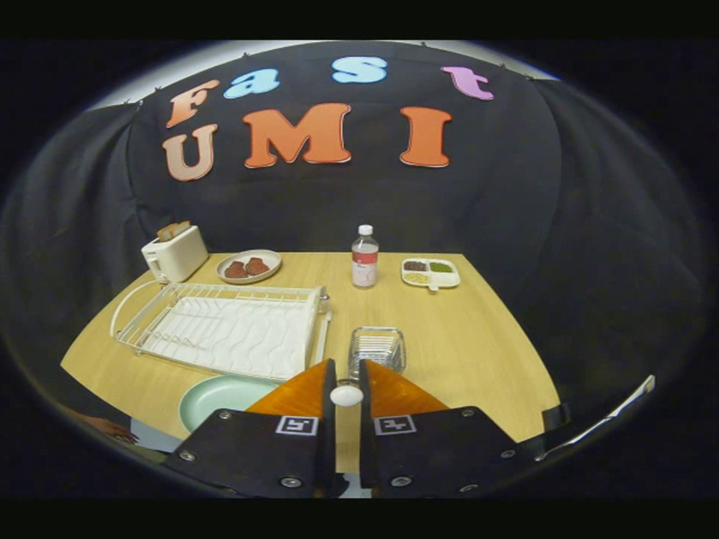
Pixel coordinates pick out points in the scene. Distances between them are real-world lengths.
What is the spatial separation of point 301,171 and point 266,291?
446 mm

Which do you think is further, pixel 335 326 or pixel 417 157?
pixel 417 157

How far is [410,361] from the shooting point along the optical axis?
1.315ft

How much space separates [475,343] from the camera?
0.431m

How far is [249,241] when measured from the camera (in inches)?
32.04

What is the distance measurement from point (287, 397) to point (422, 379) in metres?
0.334

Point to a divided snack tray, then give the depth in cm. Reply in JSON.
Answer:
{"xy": [430, 273], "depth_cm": 64.5}

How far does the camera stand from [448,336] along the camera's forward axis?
0.457 metres

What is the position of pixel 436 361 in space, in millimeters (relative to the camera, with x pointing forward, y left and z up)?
(398, -141, -187)

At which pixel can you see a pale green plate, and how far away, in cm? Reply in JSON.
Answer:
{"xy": [216, 397], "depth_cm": 29.0}

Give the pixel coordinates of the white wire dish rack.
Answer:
[220, 329]

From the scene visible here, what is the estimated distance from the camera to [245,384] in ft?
1.054

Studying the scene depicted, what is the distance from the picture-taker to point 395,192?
0.716 metres

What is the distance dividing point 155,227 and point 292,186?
695mm

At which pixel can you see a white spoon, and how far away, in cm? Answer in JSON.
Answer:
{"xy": [346, 395], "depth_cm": 9.6}

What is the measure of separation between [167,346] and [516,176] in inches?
44.70

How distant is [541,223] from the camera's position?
706 millimetres

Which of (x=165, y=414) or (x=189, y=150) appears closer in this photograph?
(x=165, y=414)

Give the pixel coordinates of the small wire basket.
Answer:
(377, 350)

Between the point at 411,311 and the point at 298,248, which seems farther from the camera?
the point at 298,248

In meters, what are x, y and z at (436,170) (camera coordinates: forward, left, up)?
(0.673, -0.240, 0.350)

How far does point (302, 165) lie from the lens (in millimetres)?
677

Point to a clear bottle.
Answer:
(365, 257)
